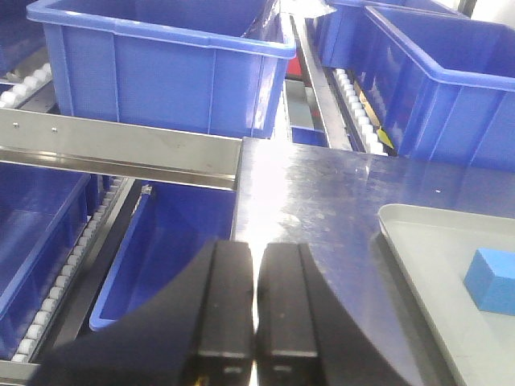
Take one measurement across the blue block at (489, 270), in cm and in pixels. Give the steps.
Actual size ~ 4.7 cm
Edge pixels: (489, 249), (489, 311)
Size in the image = 311 - 249 = 62 px
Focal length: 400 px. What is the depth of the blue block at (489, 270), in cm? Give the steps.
Depth = focal length * actual size / size in the image = 400 * 4.7 / 62 = 30.3 cm
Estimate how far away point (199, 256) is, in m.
0.11
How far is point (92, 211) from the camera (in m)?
1.18
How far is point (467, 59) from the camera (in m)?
0.88
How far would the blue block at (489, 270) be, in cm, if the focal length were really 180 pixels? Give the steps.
Depth = focal length * actual size / size in the image = 180 * 4.7 / 62 = 13.6 cm
